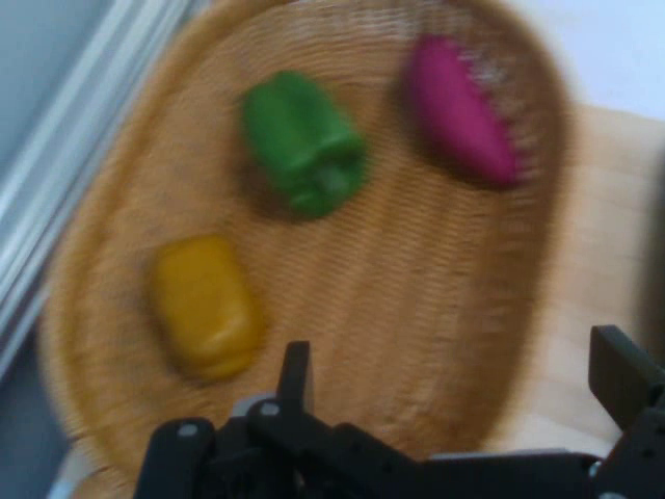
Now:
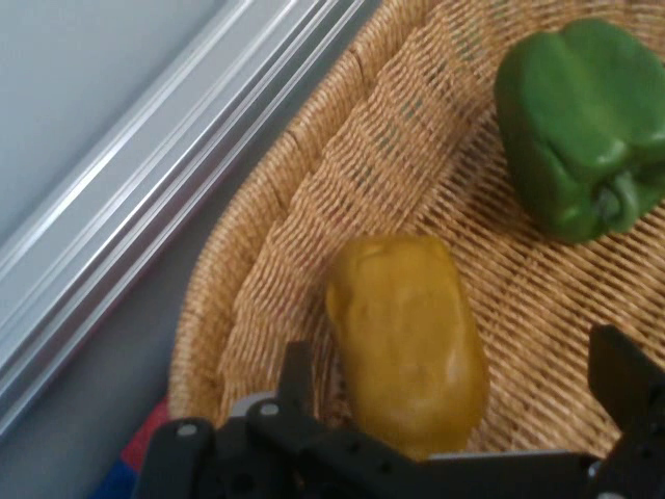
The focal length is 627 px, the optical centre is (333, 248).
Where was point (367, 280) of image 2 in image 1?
[168, 270]
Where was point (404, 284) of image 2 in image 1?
[192, 267]
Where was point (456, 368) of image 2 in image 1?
[229, 312]
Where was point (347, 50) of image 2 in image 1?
[130, 120]
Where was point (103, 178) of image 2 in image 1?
out of view
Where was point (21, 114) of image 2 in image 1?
out of view
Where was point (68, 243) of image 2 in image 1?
out of view
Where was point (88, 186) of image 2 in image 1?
out of view
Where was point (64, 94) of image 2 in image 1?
out of view
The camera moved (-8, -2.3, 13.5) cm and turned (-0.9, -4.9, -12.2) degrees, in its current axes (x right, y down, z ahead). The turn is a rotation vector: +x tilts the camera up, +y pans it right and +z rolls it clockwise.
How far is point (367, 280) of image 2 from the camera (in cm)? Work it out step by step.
Same point in image 1: (168, 270)
Lens distortion: small
Without the rotation = (168, 270) rotated by (0.9, 4.9, 12.2) degrees = (224, 231)
Parallax in x = 224 - 367 = -143 px
Pixels from centre = 224 - 333 = -109 px
Depth = (focal length · move right - pixels from centre · move ahead) / parallax = (627 · (-8) - (-109) · 13.5) / (-143) = (-5016 - (-1471.5)) / (-143) = -3544.5 / (-143) = 24.8 cm
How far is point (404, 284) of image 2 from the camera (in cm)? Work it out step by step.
Same point in image 1: (192, 267)
Lens distortion: small
Without the rotation = (192, 267) rotated by (0.9, 4.9, 12.2) degrees = (247, 233)
Parallax in x = 247 - 404 = -157 px
Pixels from centre = 247 - 333 = -86 px
Depth = (focal length · move right - pixels from centre · move ahead) / parallax = (627 · (-8) - (-86) · 13.5) / (-157) = (-5016 - (-1161)) / (-157) = -3855 / (-157) = 24.6 cm
